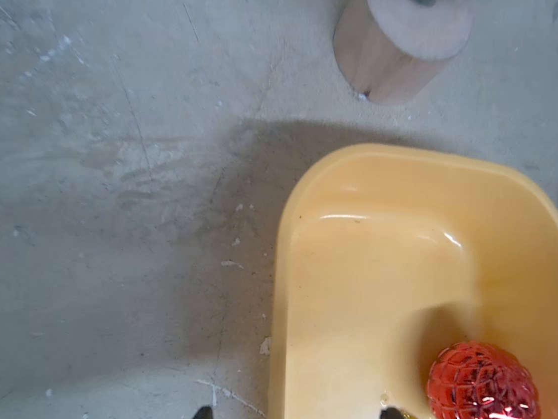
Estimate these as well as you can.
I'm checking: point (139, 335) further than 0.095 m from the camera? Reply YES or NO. YES.
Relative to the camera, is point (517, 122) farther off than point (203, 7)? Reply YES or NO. YES.
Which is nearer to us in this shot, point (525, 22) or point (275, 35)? Point (275, 35).
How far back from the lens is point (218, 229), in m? 0.199 m.
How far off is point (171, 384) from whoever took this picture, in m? 0.174 m.
